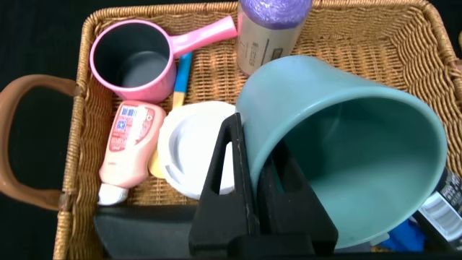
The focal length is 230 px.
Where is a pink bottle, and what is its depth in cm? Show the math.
Pixel: (130, 144)
Endpoints: (114, 203), (144, 102)
Apparent size = sqrt((144 - 114)**2 + (203 - 102)**2) = 105 px
True size ~ 10.9 cm
Depth = focal length * true size / apparent size = 230 * 10.9 / 105 = 23.9 cm
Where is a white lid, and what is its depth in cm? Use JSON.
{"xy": [192, 147], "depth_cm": 24.5}
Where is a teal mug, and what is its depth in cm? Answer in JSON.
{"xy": [362, 166], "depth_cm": 13.7}
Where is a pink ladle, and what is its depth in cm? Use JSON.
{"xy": [133, 58], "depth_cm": 29.3}
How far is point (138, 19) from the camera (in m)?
0.26
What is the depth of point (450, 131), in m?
0.25
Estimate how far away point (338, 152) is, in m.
0.15
